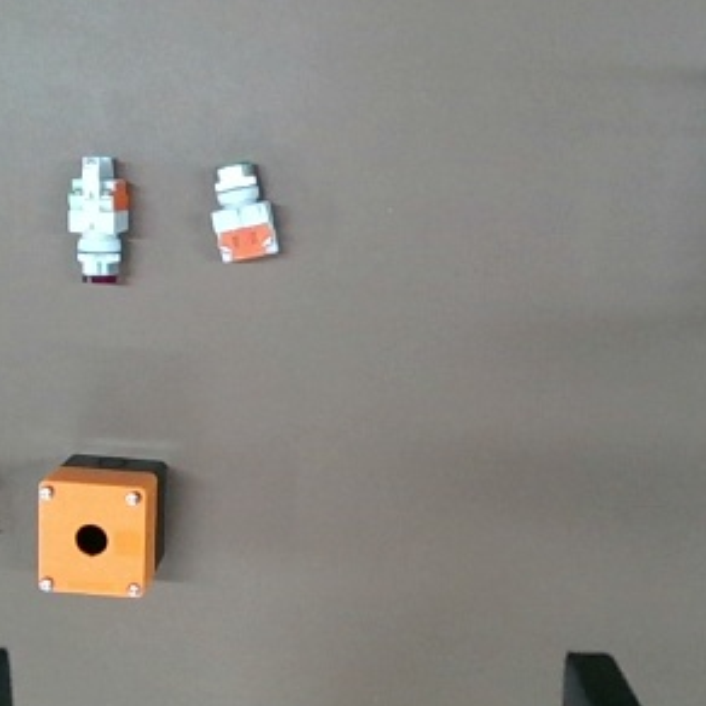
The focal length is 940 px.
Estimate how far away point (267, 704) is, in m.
0.706
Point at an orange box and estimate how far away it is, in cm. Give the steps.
Position in the image: (100, 504)
Endpoints: (40, 523), (161, 527)
Apparent size = √((161 - 40)² + (527 - 523)²) = 121 px
Real size ≈ 7.9 cm
Distance = focal length × real size / apparent size = 940 × 7.9 / 121 = 61.4 cm
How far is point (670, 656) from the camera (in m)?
0.690
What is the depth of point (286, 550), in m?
0.684
